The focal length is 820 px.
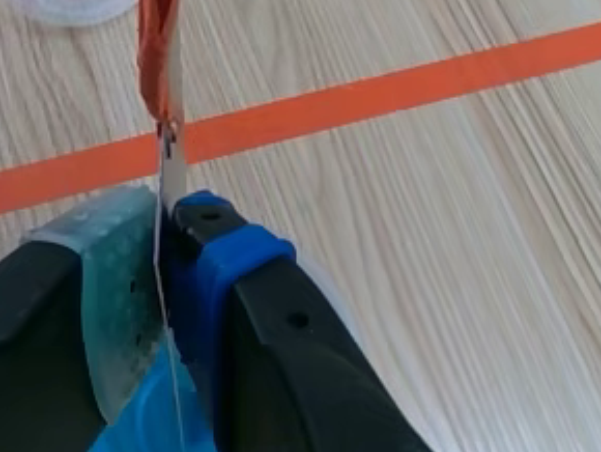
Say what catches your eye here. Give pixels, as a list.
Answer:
- plate (166, 181)

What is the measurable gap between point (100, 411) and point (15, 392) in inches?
1.02

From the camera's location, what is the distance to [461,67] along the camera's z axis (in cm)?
37.4

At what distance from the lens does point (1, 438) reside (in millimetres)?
79

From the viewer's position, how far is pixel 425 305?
0.329 meters

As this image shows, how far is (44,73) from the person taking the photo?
354mm

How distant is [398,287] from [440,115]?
0.274ft

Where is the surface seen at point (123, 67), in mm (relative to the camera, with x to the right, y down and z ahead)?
(-80, -71, 359)

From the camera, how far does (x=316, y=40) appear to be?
37.3 centimetres

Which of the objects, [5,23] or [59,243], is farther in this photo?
[5,23]

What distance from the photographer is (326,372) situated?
0.078 m

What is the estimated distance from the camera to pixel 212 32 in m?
0.370

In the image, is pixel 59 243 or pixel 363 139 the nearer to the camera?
pixel 59 243

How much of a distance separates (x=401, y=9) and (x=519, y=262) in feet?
0.432

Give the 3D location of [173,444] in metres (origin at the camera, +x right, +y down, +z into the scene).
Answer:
(-0.047, 0.079, 0.294)

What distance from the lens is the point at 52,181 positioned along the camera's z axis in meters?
0.334

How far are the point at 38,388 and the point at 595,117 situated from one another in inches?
13.06

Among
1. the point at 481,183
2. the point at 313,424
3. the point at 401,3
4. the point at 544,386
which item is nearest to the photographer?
the point at 313,424
